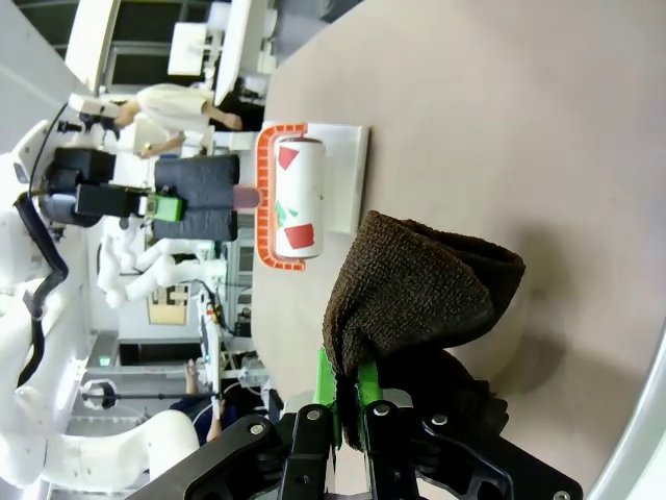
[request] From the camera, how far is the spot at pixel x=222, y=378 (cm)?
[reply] Close to 217.3 cm.
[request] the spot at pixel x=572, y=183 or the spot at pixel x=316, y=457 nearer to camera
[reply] The spot at pixel x=316, y=457, by the look of it.
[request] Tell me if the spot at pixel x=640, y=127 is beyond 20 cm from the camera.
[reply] No.
